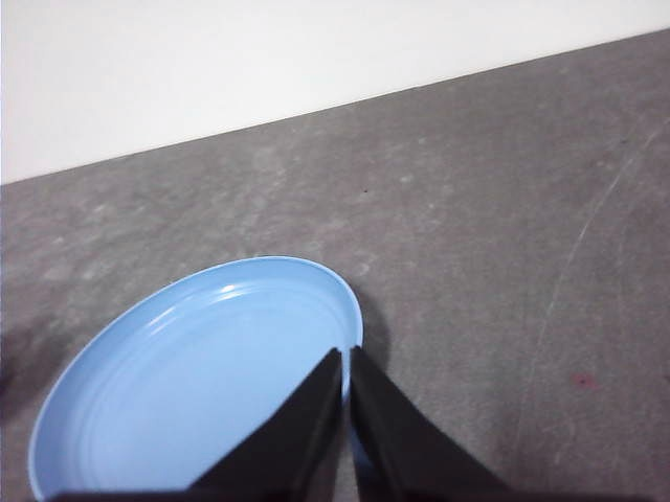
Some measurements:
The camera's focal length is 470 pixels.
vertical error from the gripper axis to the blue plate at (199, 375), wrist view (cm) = 11.6 down
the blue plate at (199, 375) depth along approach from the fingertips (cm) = 15.3
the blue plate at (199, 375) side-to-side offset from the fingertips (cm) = 9.4 left
